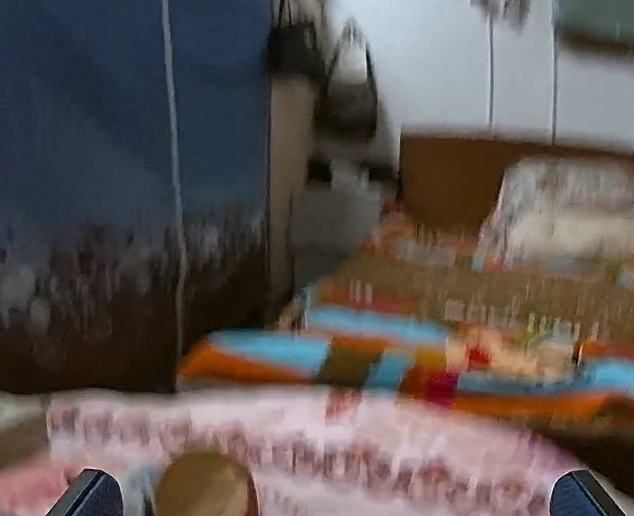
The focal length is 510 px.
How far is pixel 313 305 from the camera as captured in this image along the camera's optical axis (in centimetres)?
106.8

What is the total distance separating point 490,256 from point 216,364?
4.824 ft

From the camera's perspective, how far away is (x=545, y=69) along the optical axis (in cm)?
230.2

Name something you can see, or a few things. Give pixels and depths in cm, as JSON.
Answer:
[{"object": "tan lid", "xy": [205, 503], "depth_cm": 20.9}]

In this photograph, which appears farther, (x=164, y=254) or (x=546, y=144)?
(x=546, y=144)

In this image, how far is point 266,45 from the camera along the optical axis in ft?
6.089

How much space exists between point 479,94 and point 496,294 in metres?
1.502

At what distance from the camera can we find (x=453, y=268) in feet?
5.430

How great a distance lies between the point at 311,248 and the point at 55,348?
147.7cm

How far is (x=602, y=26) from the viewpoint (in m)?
2.094

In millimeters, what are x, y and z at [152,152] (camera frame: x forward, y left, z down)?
(1224, 412, -273)

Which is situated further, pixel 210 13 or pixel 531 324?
pixel 210 13

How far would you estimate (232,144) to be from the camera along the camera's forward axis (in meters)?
1.630

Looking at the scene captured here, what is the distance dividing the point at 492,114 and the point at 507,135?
0.135 meters

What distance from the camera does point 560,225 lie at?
6.050 ft

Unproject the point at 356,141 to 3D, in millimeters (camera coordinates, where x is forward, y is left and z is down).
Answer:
(2636, -205, -614)

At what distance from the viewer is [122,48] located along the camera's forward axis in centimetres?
108.0

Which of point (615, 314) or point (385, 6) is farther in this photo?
point (385, 6)
